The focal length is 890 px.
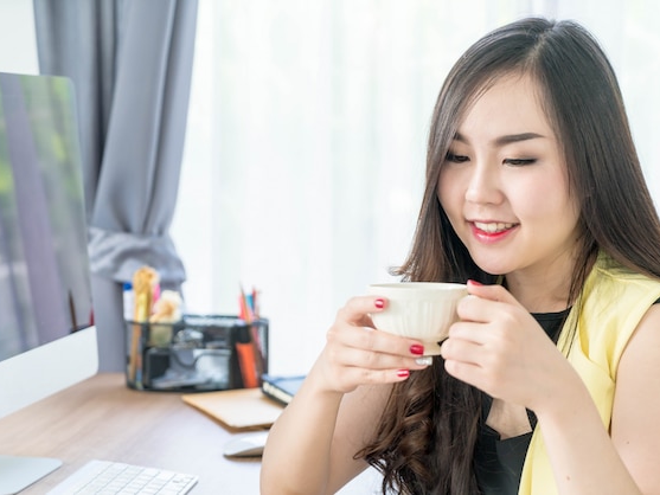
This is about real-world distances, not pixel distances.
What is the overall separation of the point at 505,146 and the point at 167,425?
0.82 metres

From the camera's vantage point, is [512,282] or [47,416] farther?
[47,416]

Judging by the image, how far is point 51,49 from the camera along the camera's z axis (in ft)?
7.66

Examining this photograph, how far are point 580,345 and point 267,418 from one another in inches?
25.4

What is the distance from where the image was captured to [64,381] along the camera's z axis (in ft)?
4.76

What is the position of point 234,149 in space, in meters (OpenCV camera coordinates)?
(-0.27, -0.27, 2.50)

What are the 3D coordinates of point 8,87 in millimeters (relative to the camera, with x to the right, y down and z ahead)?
(-479, -239, 1330)

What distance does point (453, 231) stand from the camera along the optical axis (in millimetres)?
1355

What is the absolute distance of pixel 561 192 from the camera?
1.16 m

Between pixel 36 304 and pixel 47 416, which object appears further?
pixel 47 416

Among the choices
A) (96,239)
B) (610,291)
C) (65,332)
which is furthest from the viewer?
(96,239)

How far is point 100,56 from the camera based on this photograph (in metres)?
2.36

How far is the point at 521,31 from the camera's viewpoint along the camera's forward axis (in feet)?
4.06

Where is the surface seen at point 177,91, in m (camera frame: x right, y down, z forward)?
(-0.40, -0.41, 2.33)

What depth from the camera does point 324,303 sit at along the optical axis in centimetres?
249

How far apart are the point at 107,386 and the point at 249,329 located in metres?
0.32

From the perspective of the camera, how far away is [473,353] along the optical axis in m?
0.91

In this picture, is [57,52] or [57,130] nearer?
[57,130]

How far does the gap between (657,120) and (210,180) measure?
1.22m

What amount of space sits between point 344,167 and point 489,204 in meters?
1.33

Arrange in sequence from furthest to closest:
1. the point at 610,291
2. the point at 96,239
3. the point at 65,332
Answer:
the point at 96,239 > the point at 65,332 > the point at 610,291

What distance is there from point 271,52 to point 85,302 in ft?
3.76

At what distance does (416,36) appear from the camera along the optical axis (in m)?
2.40
